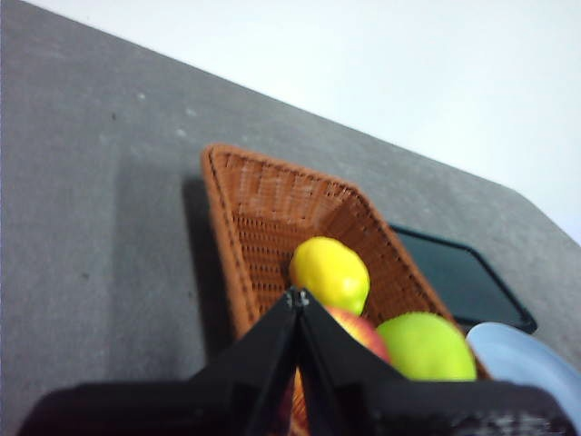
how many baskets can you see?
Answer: just one
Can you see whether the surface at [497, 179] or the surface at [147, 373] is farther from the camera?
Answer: The surface at [497, 179], by depth.
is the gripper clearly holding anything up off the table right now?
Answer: no, nothing clearly lifted
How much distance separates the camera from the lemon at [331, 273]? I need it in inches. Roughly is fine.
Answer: I'd say 13 inches.
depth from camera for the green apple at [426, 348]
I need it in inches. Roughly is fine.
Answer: The depth is 11 inches.
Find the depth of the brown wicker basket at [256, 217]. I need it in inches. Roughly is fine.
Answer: Estimated at 17 inches.
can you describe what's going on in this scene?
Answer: a dark gripper is reaching in over a brown woven basket with yellow, red and green fruit in it. the basket sits on a grey speckled surface, with a dark flat tray-like item and part of a light blue round dish off to the right. the background behind the surface is plain and pale.
